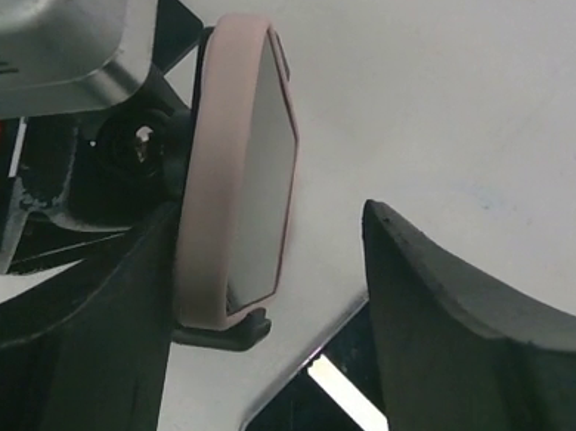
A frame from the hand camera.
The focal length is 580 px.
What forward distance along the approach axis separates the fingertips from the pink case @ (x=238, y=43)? ~0.8 inches
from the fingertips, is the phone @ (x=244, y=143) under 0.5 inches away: no
